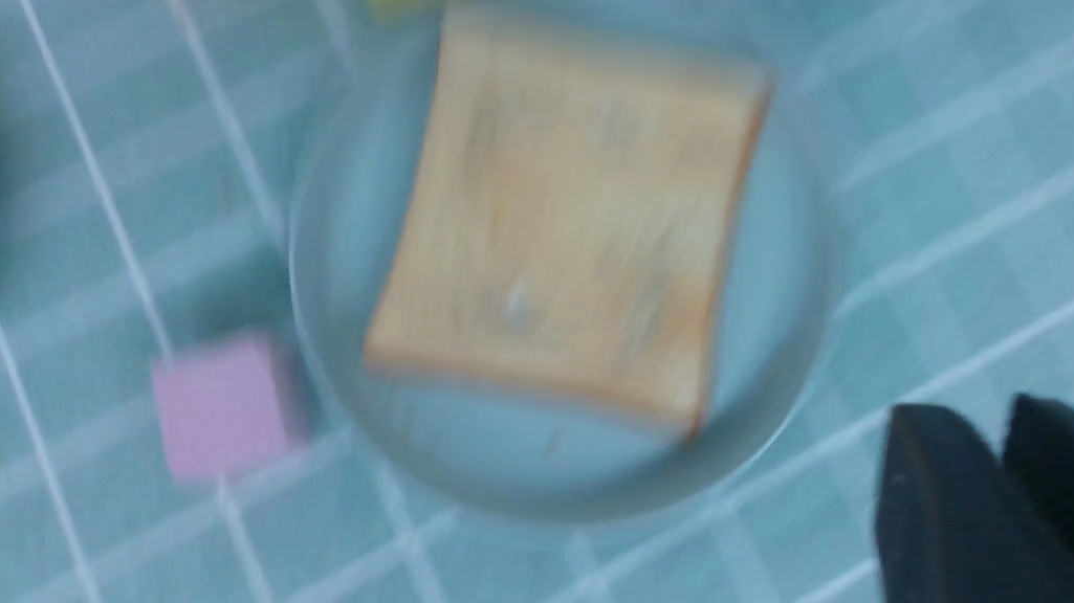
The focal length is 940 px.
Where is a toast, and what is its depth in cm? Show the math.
Position in the image: (553, 287)
Edges: (415, 184), (728, 247)
Span in pixels = √((728 − 415)² + (247 − 184)²) = 319 px
Real span ≈ 10.1 cm
Depth = focal length × real span / span in pixels = 940 × 10.1 / 319 = 29.8 cm
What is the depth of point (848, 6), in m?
0.373
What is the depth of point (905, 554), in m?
0.097
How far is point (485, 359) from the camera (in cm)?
29.3
